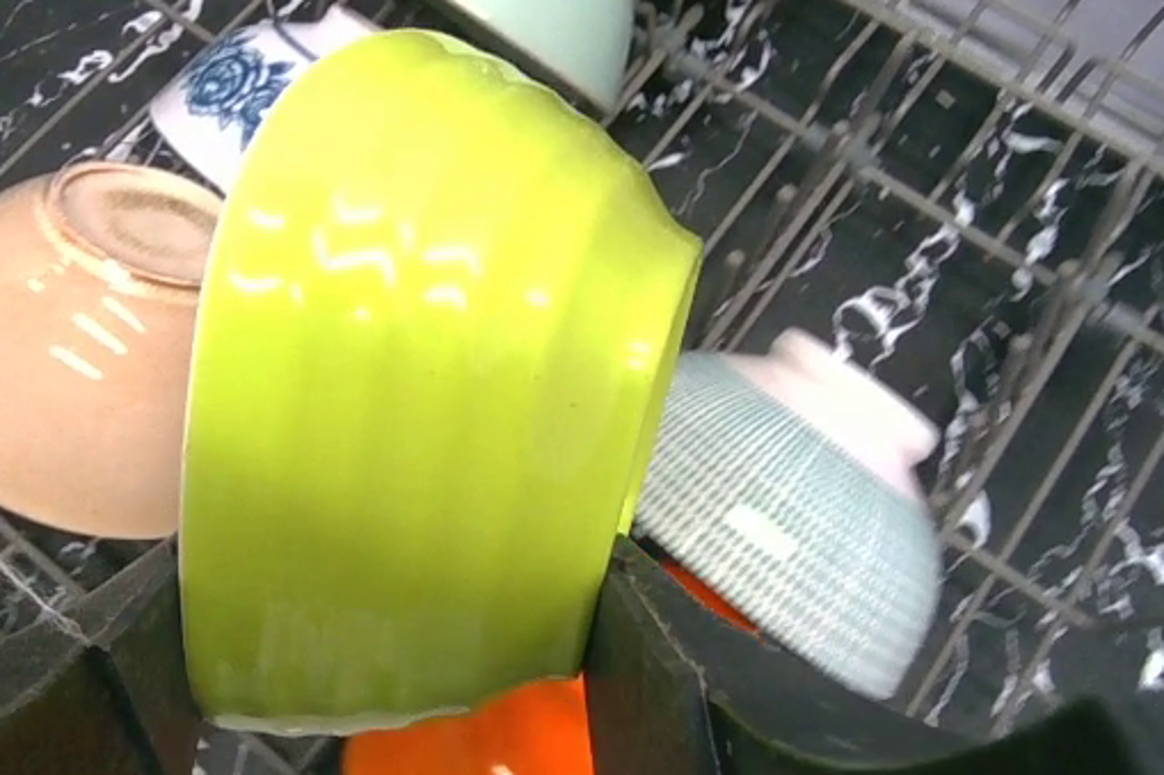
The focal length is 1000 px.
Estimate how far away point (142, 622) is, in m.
0.106
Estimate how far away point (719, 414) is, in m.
0.237
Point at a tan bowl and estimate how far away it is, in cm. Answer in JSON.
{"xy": [40, 362], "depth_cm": 24.1}
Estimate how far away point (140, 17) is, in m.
0.438
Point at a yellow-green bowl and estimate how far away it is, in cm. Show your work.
Pixel: (444, 298)
Opposite edges: (196, 346), (645, 454)
Span in pixels = √((645 - 196)² + (454 - 346)²) = 462 px
True span ≈ 5.3 cm
Depth = focal length × true span / span in pixels = 1000 × 5.3 / 462 = 11.5 cm
